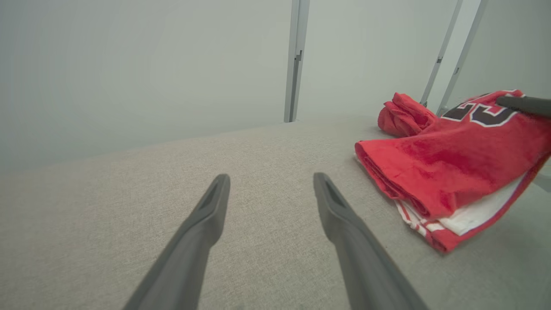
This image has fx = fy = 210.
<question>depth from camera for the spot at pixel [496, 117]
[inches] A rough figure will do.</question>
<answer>9 inches</answer>
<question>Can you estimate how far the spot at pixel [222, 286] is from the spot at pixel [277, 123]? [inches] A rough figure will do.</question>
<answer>29 inches</answer>
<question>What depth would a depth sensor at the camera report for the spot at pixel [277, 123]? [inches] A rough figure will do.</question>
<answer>33 inches</answer>
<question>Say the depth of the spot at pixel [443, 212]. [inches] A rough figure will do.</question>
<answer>9 inches</answer>
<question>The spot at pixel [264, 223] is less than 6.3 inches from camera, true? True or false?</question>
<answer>False</answer>
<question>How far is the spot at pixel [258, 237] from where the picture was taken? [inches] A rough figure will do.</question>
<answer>8 inches</answer>
